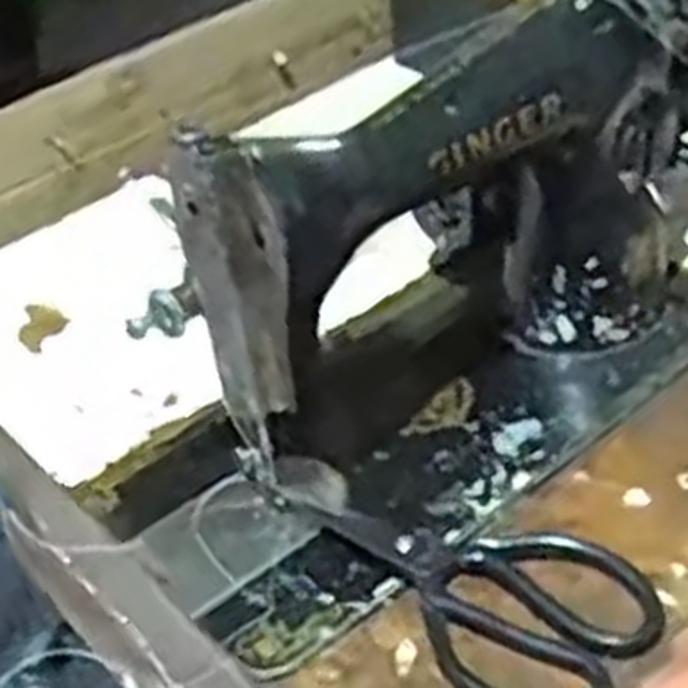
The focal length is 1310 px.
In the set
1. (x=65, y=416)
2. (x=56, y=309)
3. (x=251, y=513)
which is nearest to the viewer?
(x=251, y=513)

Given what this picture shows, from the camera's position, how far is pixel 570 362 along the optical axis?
717mm

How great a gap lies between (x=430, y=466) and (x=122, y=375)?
0.656ft

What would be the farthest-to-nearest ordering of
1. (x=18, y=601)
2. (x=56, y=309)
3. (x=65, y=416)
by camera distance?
(x=56, y=309) → (x=65, y=416) → (x=18, y=601)

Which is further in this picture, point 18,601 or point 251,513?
point 251,513

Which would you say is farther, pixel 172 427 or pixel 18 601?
pixel 172 427

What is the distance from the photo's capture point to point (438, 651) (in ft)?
1.816

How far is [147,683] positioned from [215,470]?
0.671ft

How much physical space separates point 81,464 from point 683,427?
0.316 metres

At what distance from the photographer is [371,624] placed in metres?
0.575

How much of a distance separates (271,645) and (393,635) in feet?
0.177

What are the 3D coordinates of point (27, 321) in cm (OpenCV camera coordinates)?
(-19.2, -1.3, 81.2)

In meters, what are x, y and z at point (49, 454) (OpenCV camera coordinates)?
(-0.157, 0.059, 0.711)

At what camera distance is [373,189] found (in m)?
0.589

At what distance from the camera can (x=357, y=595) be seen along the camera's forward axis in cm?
59.0

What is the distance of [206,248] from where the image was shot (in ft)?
1.860

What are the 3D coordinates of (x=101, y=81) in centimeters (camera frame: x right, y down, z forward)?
(-19.3, -20.8, 107.5)

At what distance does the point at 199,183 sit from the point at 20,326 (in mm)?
305

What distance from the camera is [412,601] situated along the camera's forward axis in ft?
1.899

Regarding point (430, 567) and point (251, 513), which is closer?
point (430, 567)

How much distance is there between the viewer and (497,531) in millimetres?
608

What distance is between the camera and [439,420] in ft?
2.257

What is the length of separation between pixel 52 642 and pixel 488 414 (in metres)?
0.283
